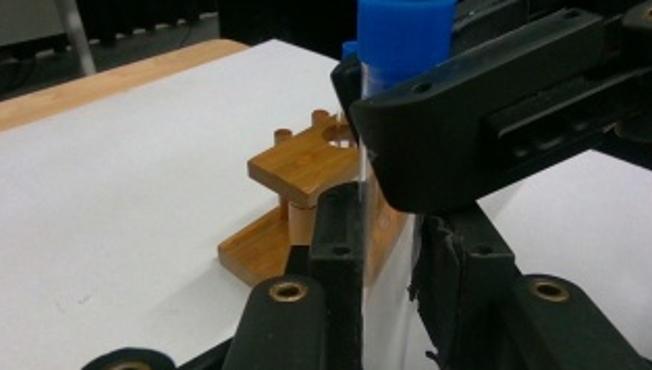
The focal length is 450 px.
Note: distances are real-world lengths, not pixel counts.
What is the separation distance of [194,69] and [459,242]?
459 mm

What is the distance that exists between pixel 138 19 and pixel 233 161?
221.2 cm

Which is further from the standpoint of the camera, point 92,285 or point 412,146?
point 92,285

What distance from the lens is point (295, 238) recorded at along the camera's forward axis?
0.716ft

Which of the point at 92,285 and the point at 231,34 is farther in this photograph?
the point at 231,34

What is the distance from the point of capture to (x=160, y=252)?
0.882 feet

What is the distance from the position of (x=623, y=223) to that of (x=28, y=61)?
2.279 metres

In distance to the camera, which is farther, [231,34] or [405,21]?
[231,34]

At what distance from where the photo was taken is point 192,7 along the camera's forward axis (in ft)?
8.001

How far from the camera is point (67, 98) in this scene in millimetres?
460

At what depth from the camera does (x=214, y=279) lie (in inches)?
9.97

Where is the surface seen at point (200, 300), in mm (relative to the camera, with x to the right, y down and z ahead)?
(-66, 61, 240)

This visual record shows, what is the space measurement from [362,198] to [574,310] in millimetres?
38

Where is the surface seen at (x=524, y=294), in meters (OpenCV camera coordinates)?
(0.031, 0.017, 0.069)

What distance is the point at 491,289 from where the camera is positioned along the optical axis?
73 mm

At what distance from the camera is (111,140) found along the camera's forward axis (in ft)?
1.200

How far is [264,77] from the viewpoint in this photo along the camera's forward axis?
1.555ft

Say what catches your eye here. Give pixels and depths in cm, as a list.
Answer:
- blue-capped tube (387, 227): 8.1 cm
